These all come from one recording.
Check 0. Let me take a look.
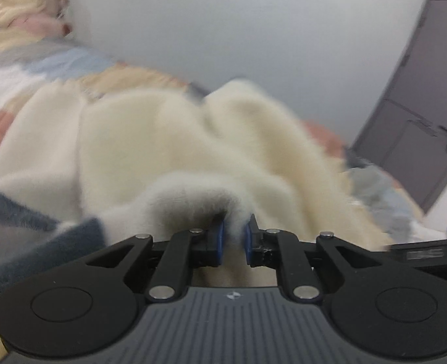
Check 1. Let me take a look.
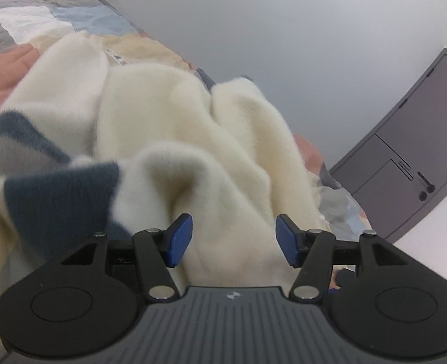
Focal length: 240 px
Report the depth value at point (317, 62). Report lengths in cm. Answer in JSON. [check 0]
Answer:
{"estimate_cm": 144}
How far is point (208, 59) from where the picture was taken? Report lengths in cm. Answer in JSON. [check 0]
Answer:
{"estimate_cm": 147}
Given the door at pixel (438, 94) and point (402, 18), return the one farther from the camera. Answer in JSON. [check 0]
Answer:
{"estimate": "point (402, 18)"}
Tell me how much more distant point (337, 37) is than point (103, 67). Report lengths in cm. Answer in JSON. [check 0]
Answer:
{"estimate_cm": 83}
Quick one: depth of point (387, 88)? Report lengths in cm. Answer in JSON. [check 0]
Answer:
{"estimate_cm": 148}
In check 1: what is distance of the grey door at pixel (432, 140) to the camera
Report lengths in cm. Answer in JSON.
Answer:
{"estimate_cm": 113}
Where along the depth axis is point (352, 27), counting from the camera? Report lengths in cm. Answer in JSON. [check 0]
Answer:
{"estimate_cm": 128}
